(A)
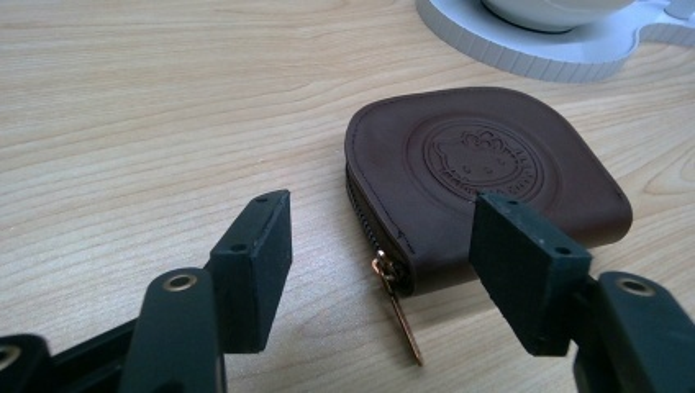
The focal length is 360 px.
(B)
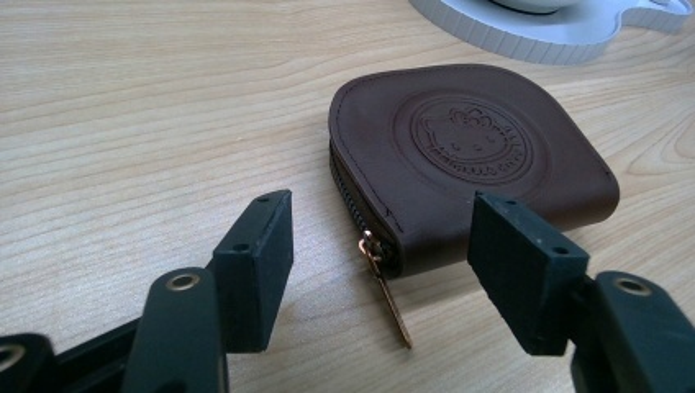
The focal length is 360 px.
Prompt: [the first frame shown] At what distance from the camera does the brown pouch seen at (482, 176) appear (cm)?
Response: 14 cm

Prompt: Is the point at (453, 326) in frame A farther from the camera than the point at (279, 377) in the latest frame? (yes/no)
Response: Yes

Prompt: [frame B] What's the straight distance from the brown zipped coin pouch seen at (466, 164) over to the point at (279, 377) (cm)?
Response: 10 cm

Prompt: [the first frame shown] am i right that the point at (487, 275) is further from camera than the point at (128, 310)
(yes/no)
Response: No

